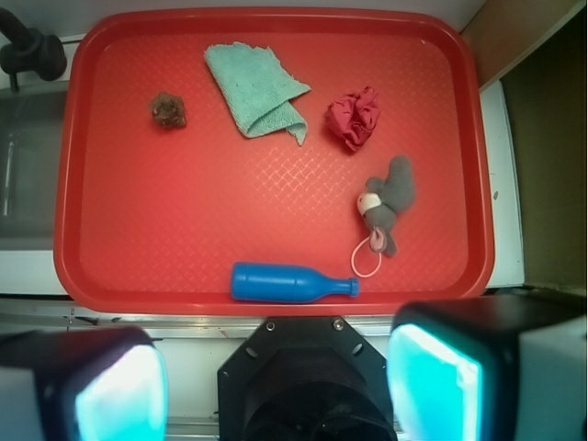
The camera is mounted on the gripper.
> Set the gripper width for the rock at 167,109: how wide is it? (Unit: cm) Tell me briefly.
The real width of the rock at 167,109 is roughly 3.0 cm.
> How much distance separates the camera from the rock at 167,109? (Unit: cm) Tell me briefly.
From where the picture was taken, the rock at 167,109 is about 26.2 cm away.
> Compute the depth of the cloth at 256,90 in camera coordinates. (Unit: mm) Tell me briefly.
The cloth at 256,90 lies at roughly 284 mm from the camera.
